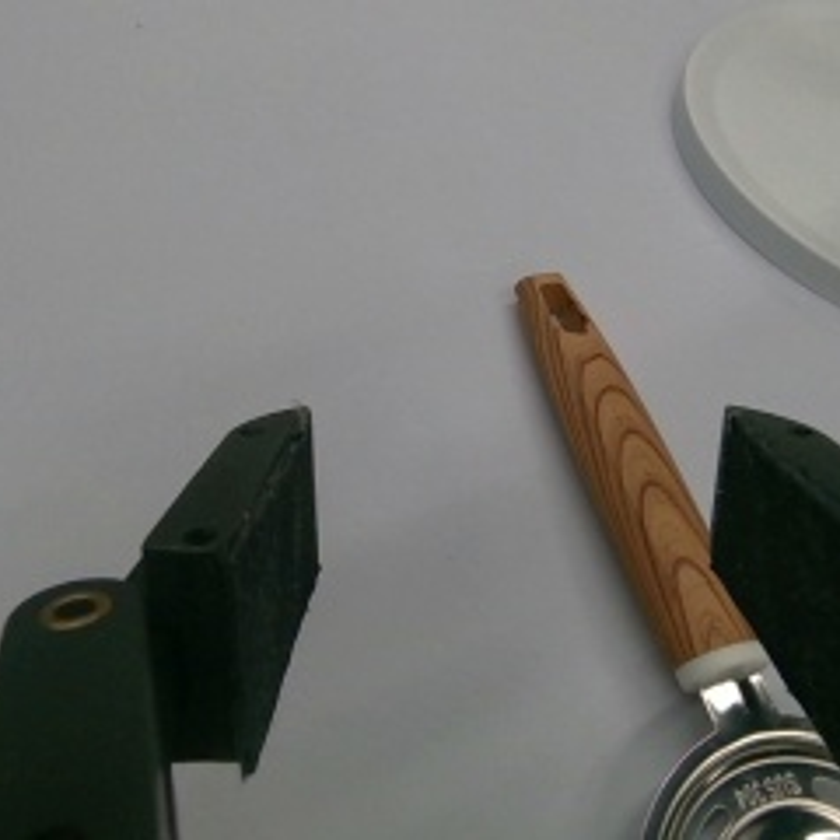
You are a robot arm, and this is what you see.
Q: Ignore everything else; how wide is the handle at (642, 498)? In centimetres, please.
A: 2 centimetres
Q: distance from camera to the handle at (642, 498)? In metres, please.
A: 0.17 metres
